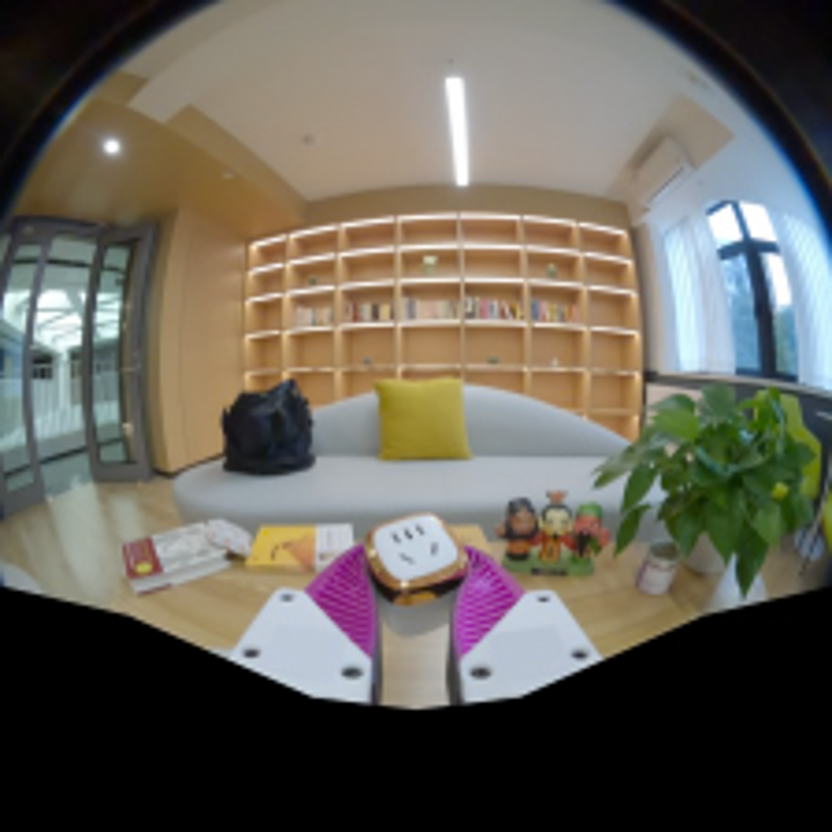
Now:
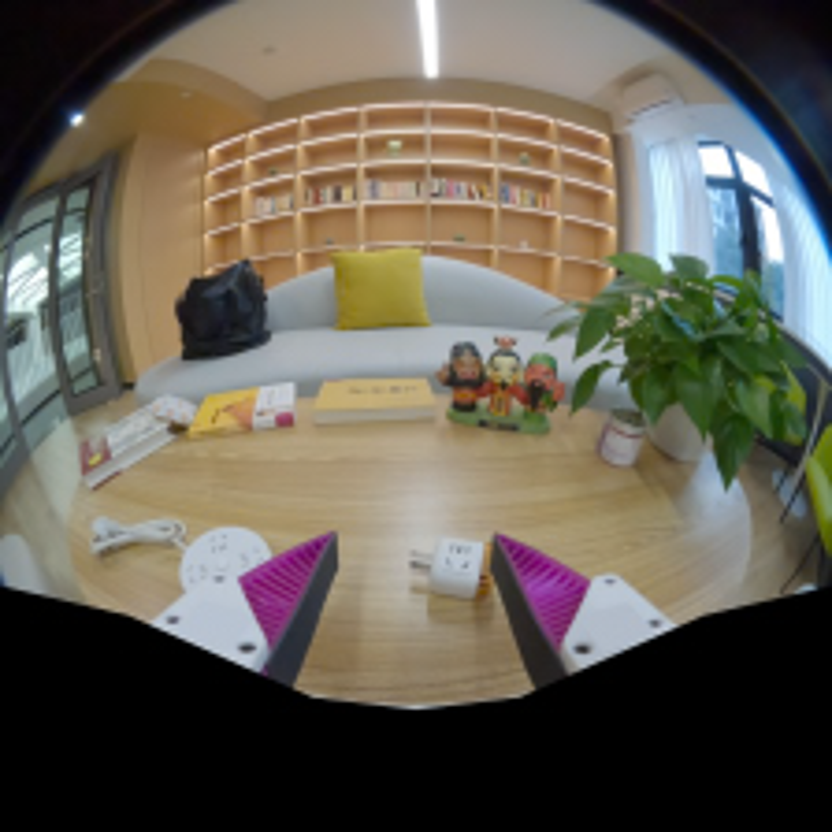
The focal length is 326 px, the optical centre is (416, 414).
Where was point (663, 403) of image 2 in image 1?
[695, 535]
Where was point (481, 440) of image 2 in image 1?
[533, 585]
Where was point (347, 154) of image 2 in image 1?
[384, 268]
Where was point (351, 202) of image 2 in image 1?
[388, 321]
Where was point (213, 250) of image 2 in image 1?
[253, 354]
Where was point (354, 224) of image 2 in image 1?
[392, 344]
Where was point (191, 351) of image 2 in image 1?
[233, 463]
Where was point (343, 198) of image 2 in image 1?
[381, 317]
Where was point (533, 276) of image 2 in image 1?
[564, 395]
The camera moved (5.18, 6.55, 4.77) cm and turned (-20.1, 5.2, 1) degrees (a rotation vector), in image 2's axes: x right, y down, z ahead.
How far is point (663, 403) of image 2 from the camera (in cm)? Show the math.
In image 1: (695, 535)
Lens distortion: too large to triangulate
Depth by eye ≈ 33.2 cm
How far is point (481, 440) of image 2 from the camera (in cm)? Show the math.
In image 1: (533, 585)
Lens distortion: too large to triangulate
Depth by eye ≈ 48.7 cm
